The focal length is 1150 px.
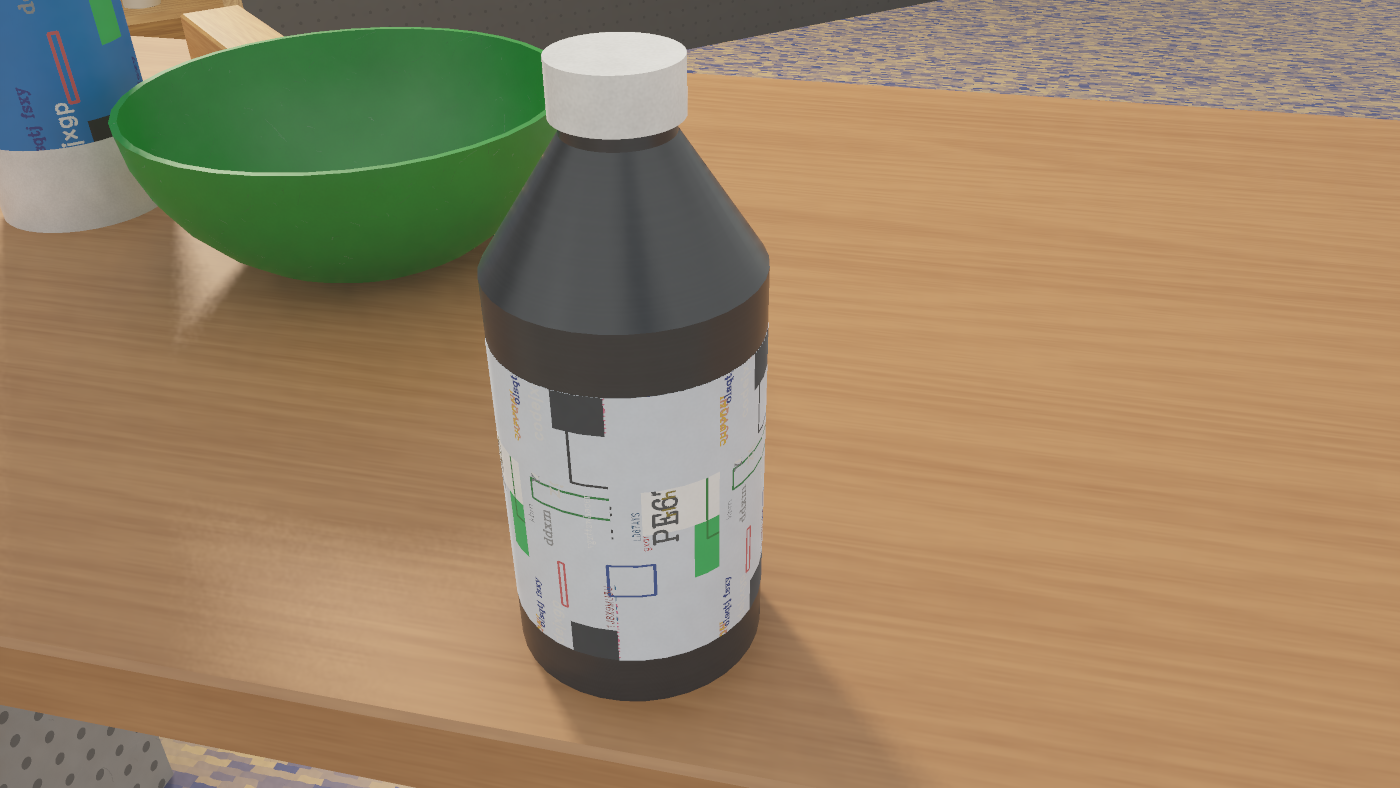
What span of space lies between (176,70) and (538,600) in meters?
0.35

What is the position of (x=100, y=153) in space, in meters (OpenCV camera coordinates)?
(-0.273, -0.110, 0.523)

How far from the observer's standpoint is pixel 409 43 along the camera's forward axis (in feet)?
1.84

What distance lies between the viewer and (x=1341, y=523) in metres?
0.35

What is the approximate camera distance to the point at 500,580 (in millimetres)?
334

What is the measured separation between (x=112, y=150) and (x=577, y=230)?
38.8cm

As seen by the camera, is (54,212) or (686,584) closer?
(686,584)

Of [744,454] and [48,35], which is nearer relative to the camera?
[744,454]

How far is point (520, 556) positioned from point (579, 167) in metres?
0.10

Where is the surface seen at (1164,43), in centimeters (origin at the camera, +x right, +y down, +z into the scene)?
(148.5, -112.1, 366.7)

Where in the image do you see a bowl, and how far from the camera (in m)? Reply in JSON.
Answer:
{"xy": [341, 127], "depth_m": 0.565}

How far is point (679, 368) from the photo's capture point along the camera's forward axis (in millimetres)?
243

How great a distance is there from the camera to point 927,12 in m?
3.99

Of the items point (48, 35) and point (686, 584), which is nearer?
point (686, 584)

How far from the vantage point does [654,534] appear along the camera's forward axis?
26.5 cm

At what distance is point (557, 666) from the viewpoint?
0.980ft

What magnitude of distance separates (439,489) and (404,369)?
0.255 ft

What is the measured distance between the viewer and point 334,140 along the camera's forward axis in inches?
22.14
